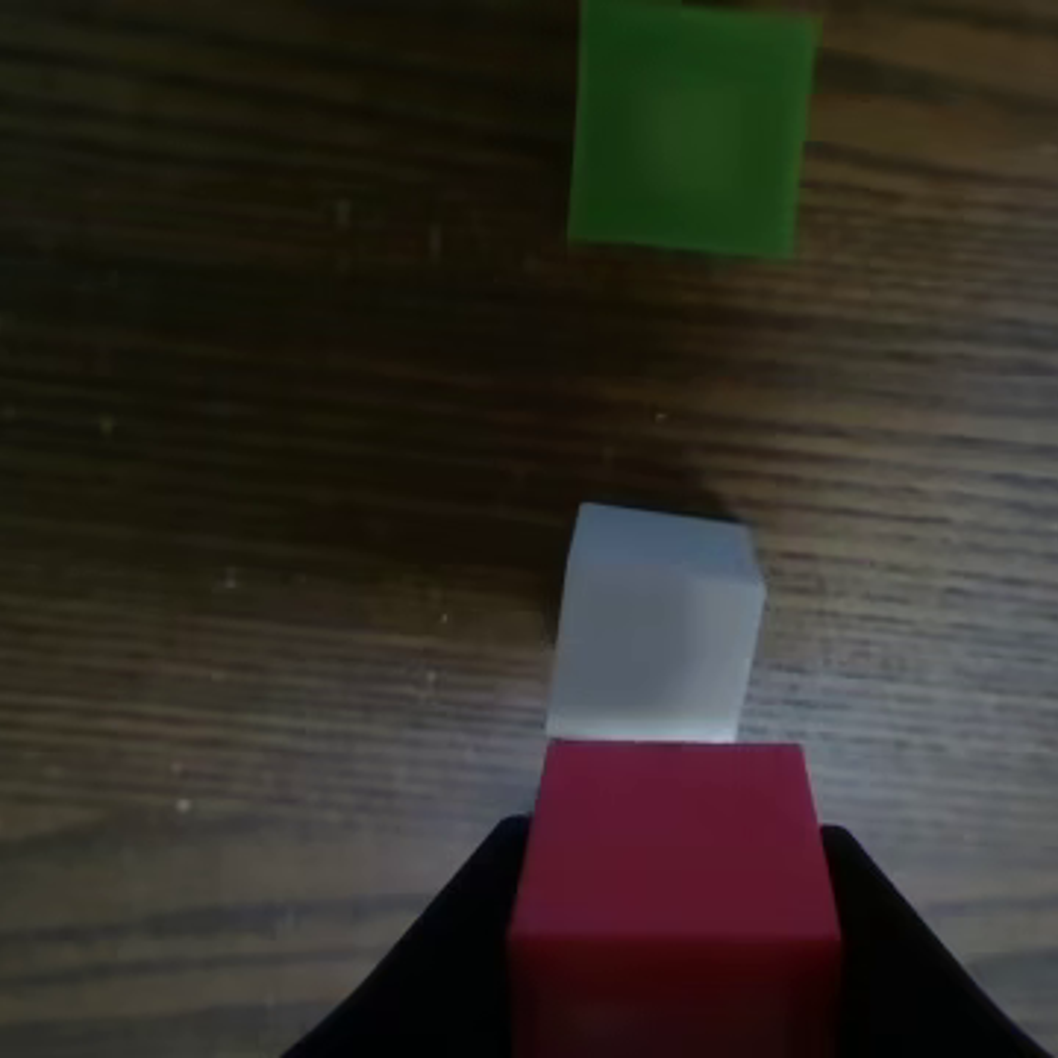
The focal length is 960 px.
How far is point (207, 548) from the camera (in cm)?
14.5
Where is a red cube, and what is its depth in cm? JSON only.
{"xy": [671, 941], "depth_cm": 7.3}
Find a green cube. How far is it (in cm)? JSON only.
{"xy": [692, 72], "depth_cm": 10.5}
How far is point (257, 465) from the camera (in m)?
0.142
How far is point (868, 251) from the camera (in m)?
0.136
